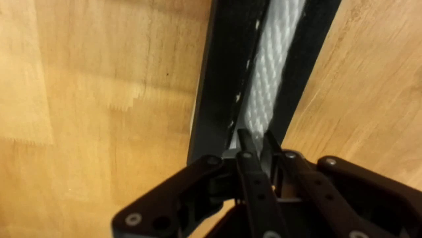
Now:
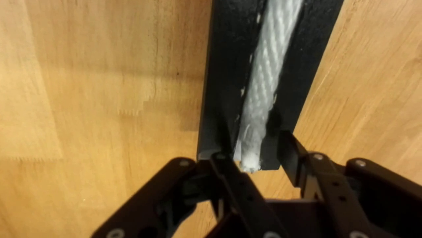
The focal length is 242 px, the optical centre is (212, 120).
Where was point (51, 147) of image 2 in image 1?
[44, 132]
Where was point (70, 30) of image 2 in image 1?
[70, 22]
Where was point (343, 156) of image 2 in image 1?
hidden
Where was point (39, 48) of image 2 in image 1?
[40, 36]
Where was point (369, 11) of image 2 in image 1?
[362, 32]
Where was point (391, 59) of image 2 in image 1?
[386, 84]
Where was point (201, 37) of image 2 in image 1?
[192, 41]
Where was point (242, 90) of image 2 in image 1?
moved
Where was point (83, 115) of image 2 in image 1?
[76, 104]
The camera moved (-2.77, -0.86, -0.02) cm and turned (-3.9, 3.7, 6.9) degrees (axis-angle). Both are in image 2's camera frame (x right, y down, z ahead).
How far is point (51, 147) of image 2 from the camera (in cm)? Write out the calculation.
Same point in image 1: (44, 132)
Lens distortion: small
Corrected for the turn = (44, 132) rotated by (3.9, -3.7, -6.9) degrees = (22, 138)
Parallax in x = 22 - 51 = -29 px
Pixels from centre = 22 - 212 = -190 px
Depth = (focal length · move right - pixels from centre · move ahead) / parallax = (242 · (-2.77) - (-190) · (-0.02)) / (-29) = (-670.34 - 3.8) / (-29) = -674.14 / (-29) = 23.2 cm
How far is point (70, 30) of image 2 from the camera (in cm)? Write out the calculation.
Same point in image 1: (70, 22)
Lens distortion: small
Corrected for the turn = (70, 22) rotated by (3.9, -3.7, -6.9) degrees = (31, 18)
Parallax in x = 31 - 70 = -39 px
Pixels from centre = 31 - 212 = -181 px
Depth = (focal length · move right - pixels from centre · move ahead) / parallax = (242 · (-2.77) - (-181) · (-0.02)) / (-39) = (-670.34 - 3.62) / (-39) = -673.96 / (-39) = 17.3 cm
